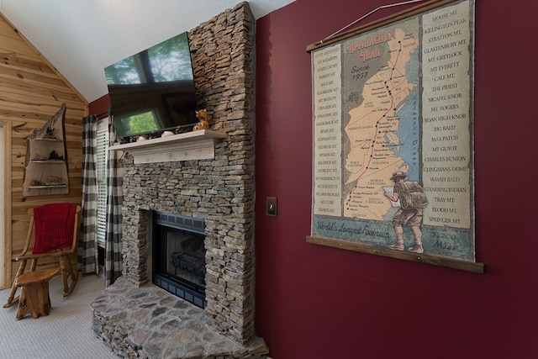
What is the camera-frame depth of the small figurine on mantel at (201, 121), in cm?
179.0
